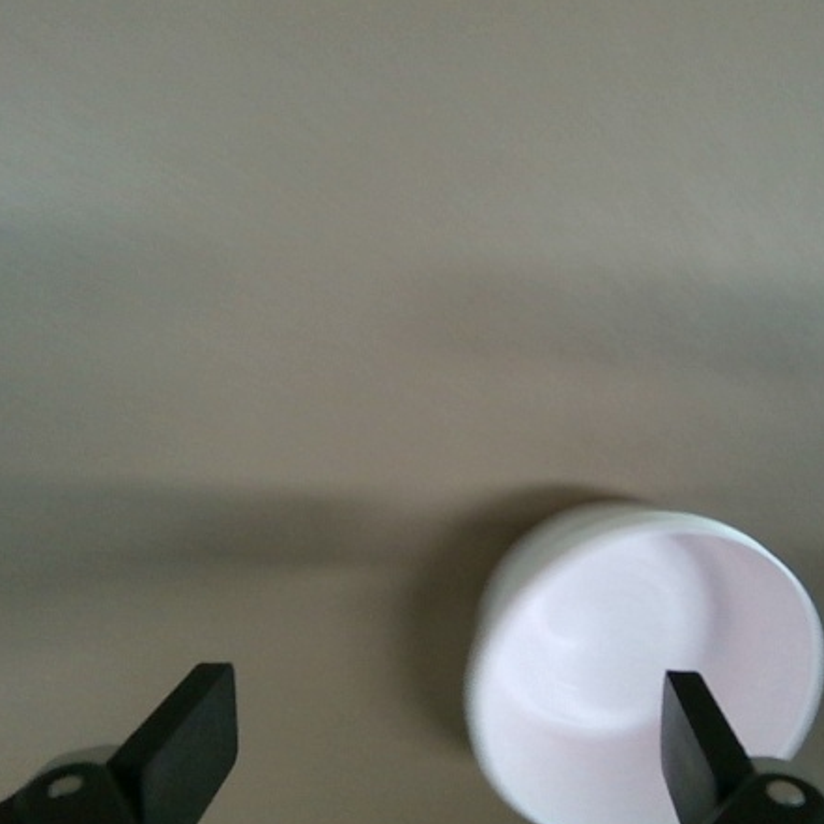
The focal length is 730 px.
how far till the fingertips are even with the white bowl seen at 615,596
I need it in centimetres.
~9.0 centimetres.

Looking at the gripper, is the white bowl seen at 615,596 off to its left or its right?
Right.

